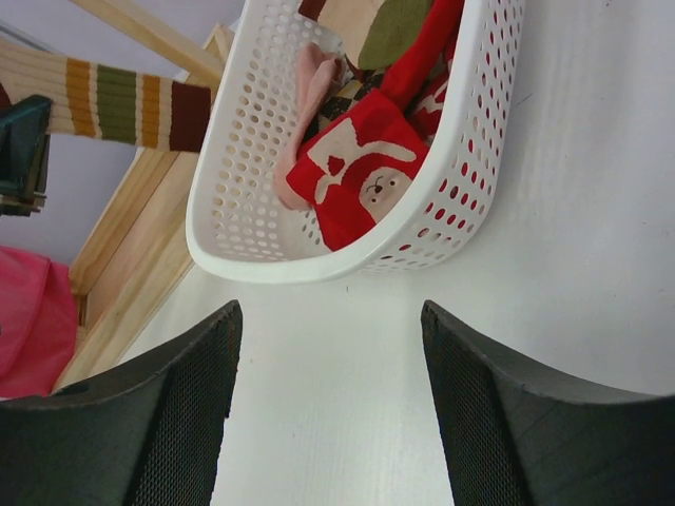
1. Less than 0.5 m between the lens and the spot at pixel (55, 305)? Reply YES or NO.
NO
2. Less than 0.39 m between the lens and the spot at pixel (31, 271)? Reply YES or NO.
NO
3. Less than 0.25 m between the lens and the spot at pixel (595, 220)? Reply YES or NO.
YES
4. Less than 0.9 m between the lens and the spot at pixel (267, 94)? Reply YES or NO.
YES
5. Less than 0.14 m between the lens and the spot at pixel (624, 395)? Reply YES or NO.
YES
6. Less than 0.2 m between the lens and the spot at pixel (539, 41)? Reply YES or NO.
NO
